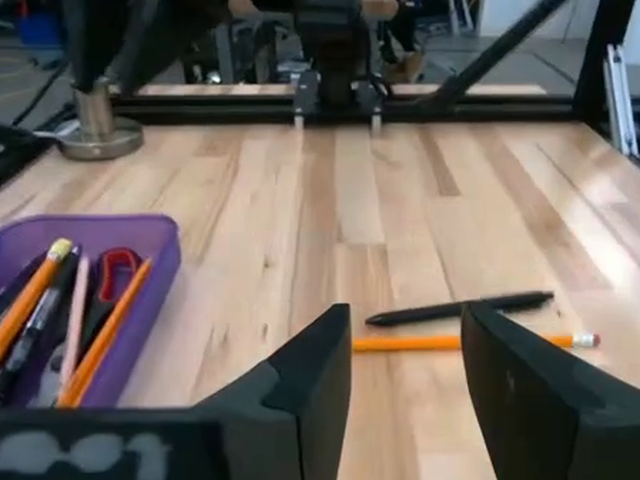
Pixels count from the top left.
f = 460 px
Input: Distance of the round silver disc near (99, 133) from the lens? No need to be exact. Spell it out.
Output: fifty-eight centimetres
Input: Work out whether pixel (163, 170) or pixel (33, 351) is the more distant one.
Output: pixel (163, 170)
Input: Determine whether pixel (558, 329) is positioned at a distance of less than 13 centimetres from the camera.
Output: no
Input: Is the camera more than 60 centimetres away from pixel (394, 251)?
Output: no
